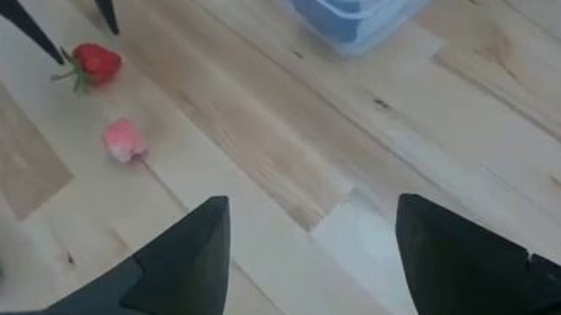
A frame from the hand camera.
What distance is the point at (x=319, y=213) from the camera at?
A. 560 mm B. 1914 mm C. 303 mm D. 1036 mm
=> C
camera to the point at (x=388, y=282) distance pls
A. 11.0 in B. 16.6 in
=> A
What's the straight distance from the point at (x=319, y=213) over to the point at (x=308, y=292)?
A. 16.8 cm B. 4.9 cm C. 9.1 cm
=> B
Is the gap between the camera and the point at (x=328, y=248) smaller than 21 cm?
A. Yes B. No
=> B
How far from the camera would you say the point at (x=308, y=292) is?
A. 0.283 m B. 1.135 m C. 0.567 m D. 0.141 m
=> A
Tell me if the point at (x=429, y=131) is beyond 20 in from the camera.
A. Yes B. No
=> B
